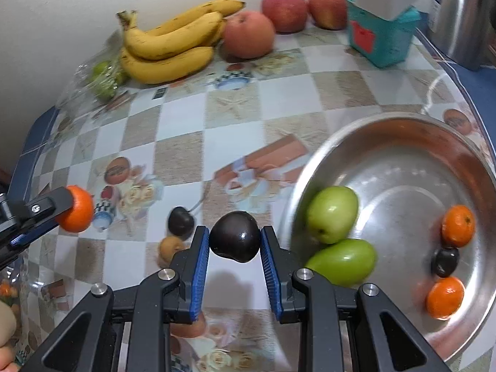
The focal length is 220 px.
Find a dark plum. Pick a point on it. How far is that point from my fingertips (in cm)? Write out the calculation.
Where the fingertips would meet: at (233, 237), depth ≈ 12.9 cm
Dark plum: at (235, 240), depth ≈ 11.6 cm
Forward = object depth - fingertip depth = 11.6 - 12.9 = -1.3 cm
Right of the fingertips ≈ 0.1 cm
Down from the fingertips ≈ -0.2 cm
Straight-line distance = √(forward² + right² + down²) = √((-1.3)² + 0.1² + (-0.2)²) = 1.3 cm
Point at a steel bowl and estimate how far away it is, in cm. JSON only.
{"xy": [397, 140], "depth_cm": 16.6}
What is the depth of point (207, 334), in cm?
16.3
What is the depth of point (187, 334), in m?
0.167
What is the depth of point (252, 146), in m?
0.224
